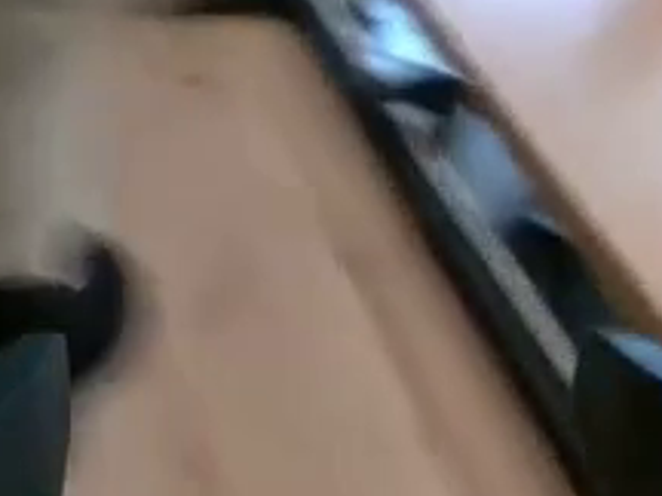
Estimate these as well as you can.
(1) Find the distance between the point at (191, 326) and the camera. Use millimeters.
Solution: 469 millimeters
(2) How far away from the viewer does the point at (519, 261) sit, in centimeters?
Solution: 56.0 centimeters
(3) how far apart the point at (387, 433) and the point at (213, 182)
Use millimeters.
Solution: 178 millimeters
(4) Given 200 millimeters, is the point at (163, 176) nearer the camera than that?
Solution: no
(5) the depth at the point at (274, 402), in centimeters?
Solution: 44.8 centimeters
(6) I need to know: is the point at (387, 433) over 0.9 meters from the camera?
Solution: no
